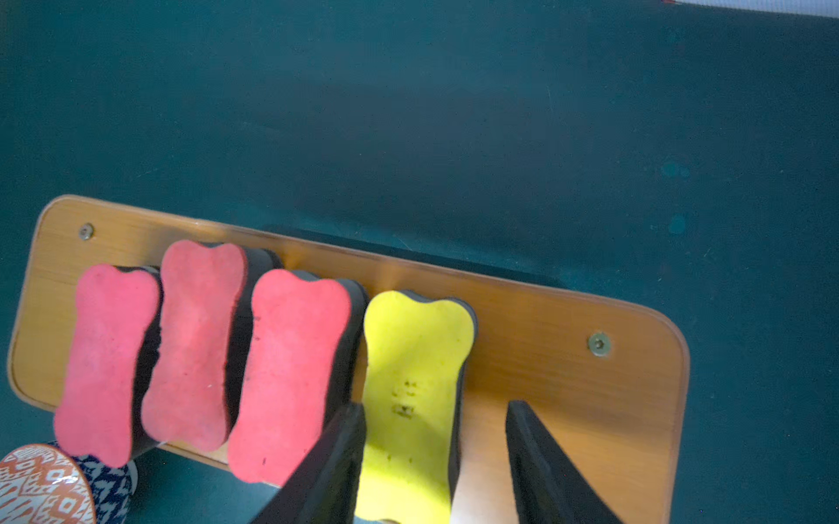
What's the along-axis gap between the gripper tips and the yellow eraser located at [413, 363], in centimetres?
1.2 centimetres ahead.
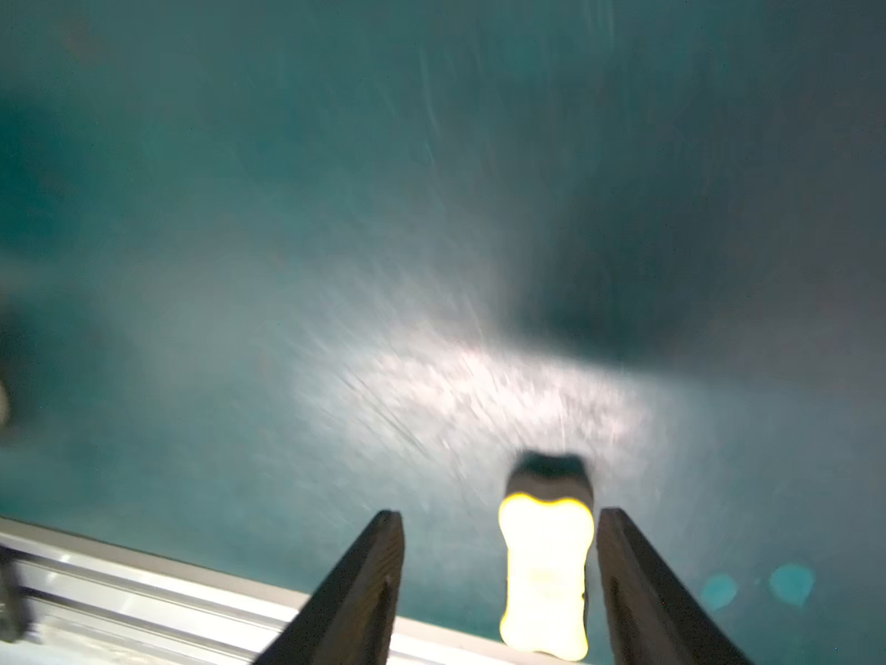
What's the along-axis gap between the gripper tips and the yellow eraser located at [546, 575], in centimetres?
3.3 centimetres ahead.
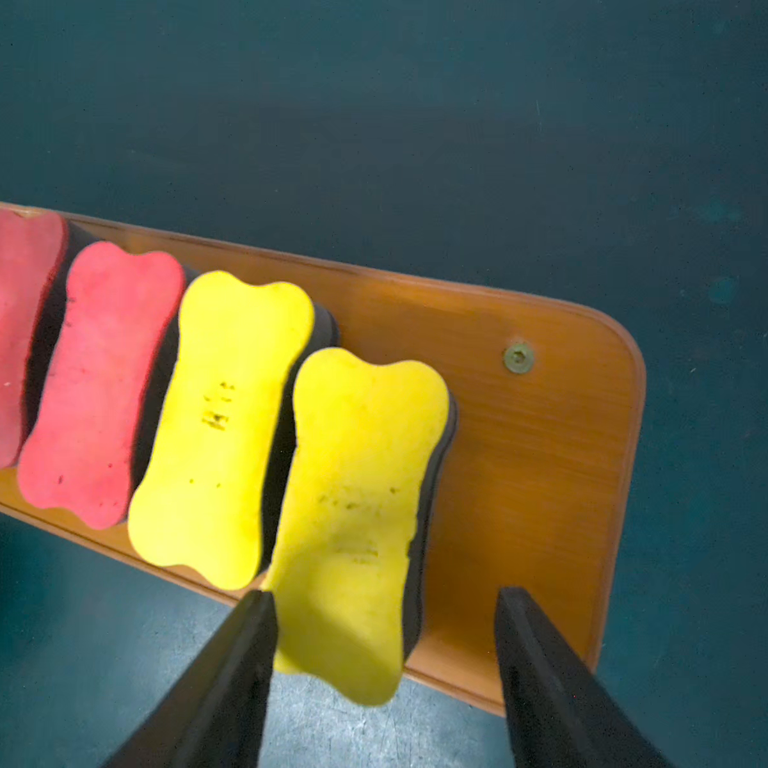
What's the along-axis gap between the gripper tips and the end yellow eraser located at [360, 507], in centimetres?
1.2 centimetres ahead.
